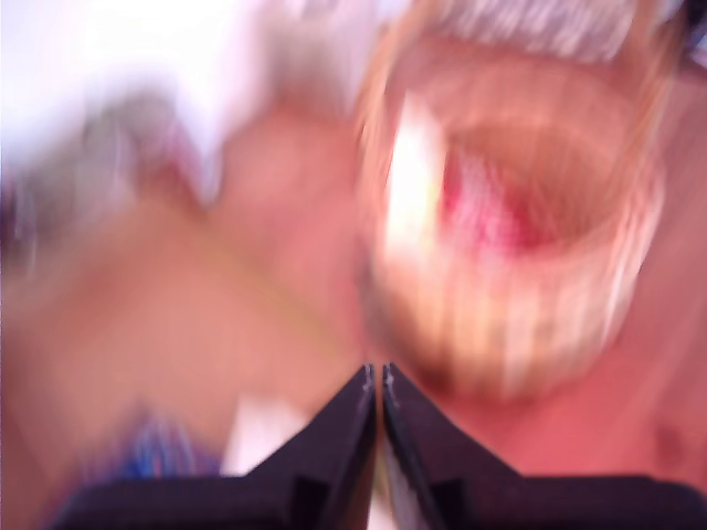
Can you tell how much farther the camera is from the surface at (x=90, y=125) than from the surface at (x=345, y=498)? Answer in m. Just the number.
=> 0.270
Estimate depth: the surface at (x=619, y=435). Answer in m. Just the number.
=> 0.274
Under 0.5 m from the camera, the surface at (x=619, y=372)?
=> Yes.
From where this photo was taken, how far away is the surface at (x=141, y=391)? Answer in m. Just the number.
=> 0.310
